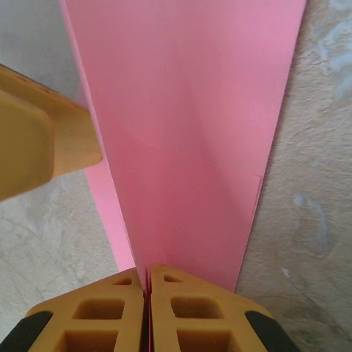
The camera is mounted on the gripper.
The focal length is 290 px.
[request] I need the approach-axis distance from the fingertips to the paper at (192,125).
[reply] 0.022 metres
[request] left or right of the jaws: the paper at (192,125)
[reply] right
